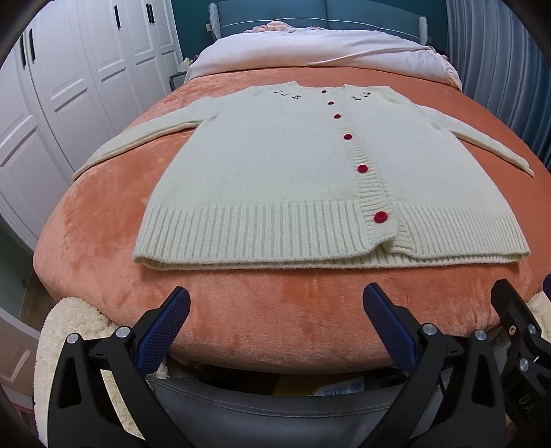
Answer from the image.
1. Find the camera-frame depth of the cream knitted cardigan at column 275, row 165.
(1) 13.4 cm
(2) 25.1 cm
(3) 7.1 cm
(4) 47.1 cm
(2)
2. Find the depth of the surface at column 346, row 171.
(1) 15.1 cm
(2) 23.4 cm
(2)
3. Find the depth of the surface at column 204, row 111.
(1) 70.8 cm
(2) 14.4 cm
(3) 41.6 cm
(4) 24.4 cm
(3)
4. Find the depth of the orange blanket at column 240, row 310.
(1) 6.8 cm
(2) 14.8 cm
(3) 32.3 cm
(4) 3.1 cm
(2)
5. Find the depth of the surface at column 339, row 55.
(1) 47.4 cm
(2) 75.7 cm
(2)
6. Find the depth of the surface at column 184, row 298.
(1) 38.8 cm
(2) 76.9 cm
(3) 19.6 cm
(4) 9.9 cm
(4)
